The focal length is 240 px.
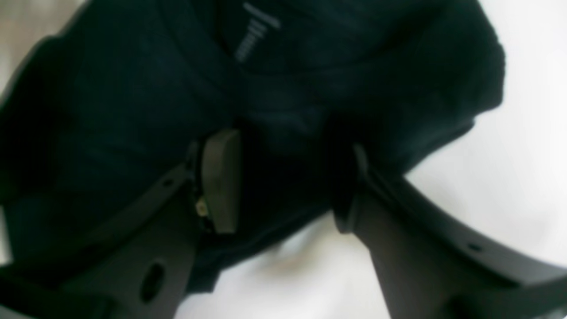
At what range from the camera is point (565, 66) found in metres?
0.115
